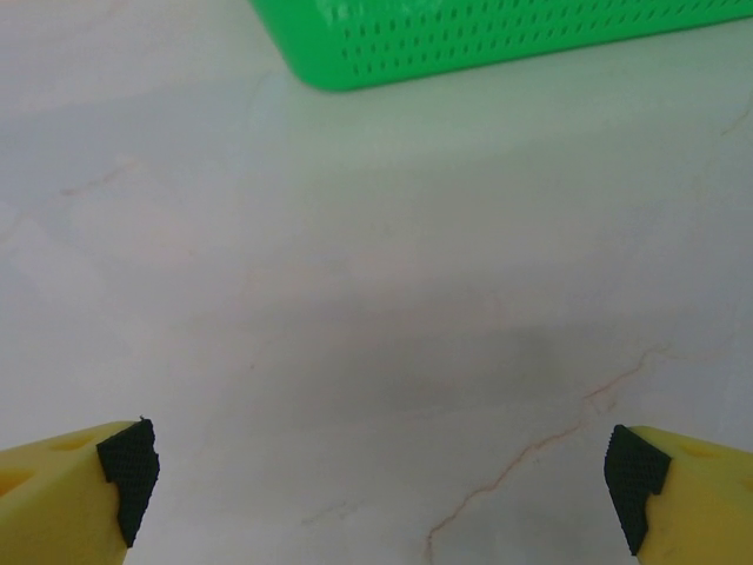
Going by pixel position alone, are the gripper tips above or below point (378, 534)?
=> above
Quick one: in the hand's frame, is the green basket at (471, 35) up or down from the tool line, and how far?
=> 0.079 meters up
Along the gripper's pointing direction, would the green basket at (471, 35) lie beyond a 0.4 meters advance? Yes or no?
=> no
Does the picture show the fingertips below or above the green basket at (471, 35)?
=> below
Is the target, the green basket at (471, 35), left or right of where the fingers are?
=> right
